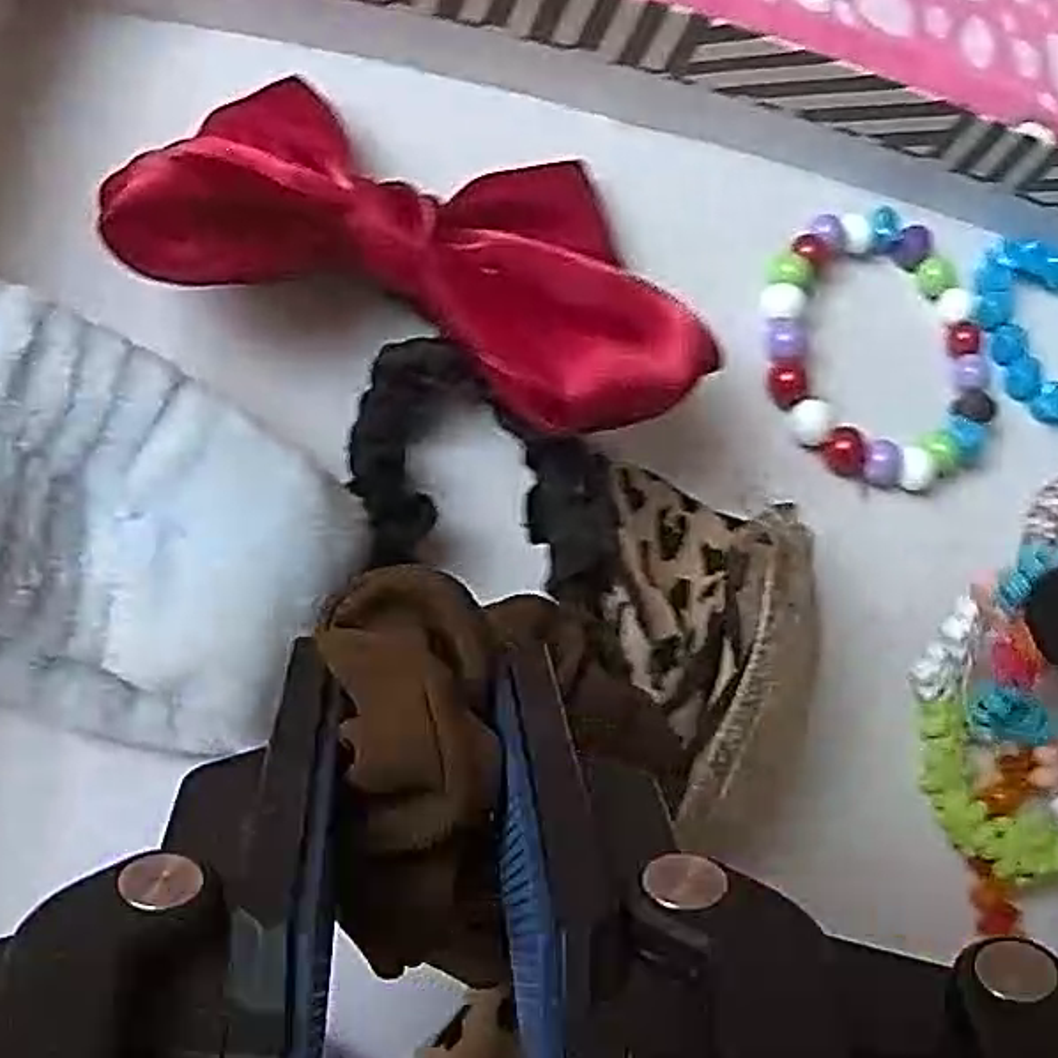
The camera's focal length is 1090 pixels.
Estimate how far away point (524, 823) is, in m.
0.090
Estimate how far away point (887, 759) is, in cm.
19.5
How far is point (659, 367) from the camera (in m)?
0.176
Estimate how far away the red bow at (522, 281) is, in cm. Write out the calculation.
Real size ≈ 9.8 cm
Edges: (173, 145), (718, 358)
Apparent size = sqrt((718 - 173)^2 + (358 - 145)^2) = 585 px
Distance = focal length * real size / apparent size = 1090 * 9.8 / 585 = 18.3 cm
